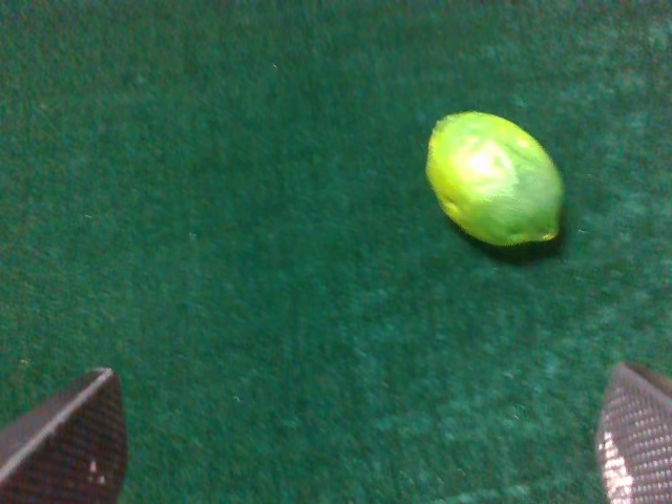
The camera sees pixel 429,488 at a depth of 33.7 centimetres.
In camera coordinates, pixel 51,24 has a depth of 43.6 centimetres.
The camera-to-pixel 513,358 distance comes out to 36.4 centimetres.
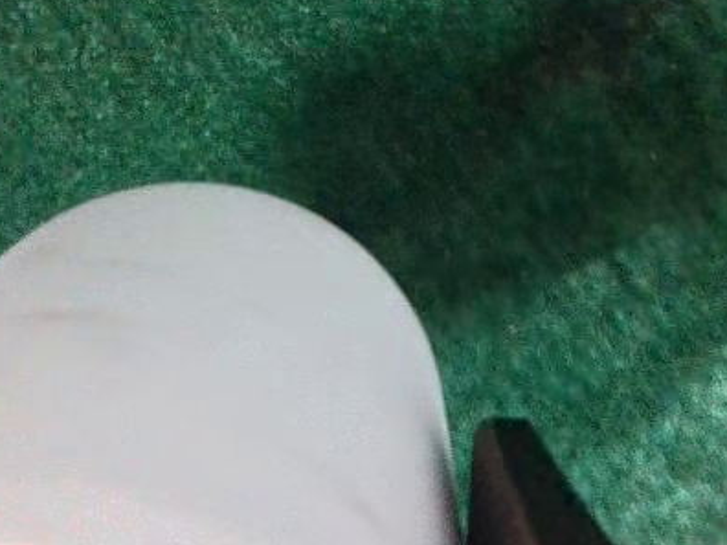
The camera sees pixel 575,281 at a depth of 24.8 centimetres.
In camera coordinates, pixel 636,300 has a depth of 24.8 centimetres.
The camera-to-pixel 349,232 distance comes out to 24.5 centimetres.
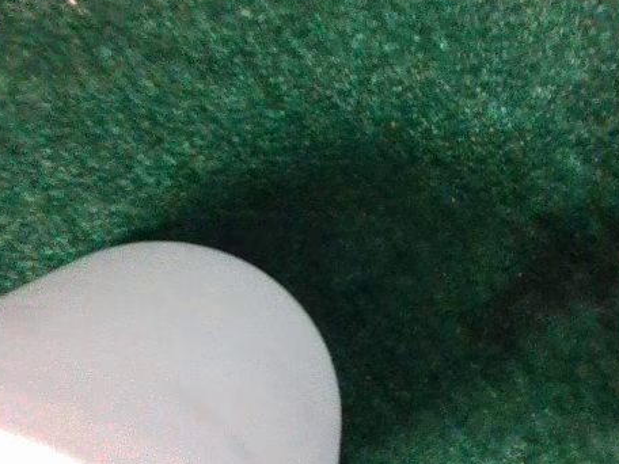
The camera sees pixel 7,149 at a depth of 18.1 centimetres.
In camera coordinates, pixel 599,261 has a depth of 17.3 centimetres.
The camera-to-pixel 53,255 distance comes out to 18.3 centimetres.
